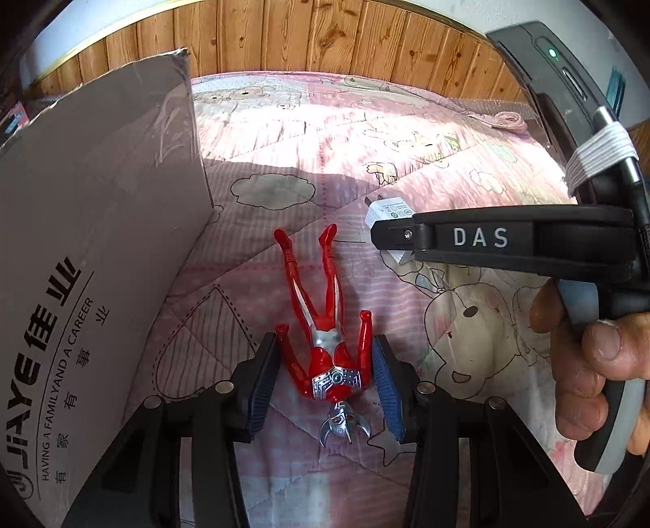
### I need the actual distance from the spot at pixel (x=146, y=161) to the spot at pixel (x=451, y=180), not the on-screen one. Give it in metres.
Roughly 0.271 metres in a straight line.

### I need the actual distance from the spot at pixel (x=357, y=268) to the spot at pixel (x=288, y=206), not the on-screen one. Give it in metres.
Roughly 0.070 metres in a straight line.

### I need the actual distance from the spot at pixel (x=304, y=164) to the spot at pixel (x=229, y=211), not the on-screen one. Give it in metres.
Roughly 0.085 metres in a straight line.

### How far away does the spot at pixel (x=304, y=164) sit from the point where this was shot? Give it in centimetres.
The camera is 21.1 centimetres from the spot at pixel (x=304, y=164).

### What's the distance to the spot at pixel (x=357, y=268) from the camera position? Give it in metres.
0.155 metres or so.

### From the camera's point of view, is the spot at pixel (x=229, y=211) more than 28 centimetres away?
No

